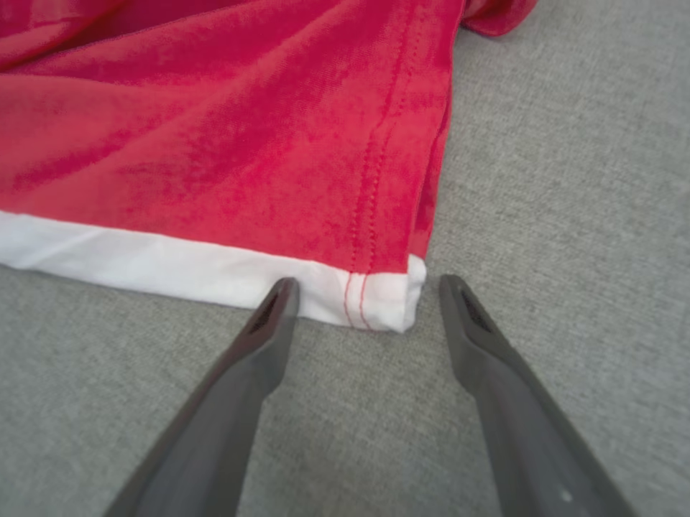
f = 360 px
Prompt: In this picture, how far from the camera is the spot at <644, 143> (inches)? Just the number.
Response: 4.0

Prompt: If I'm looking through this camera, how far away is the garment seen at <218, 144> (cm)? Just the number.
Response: 11.1

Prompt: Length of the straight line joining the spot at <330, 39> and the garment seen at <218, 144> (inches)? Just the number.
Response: 1.9

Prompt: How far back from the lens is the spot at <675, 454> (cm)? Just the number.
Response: 7.7

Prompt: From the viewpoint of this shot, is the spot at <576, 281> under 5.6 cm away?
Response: Nope

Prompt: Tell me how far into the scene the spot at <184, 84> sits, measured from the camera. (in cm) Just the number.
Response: 12.4

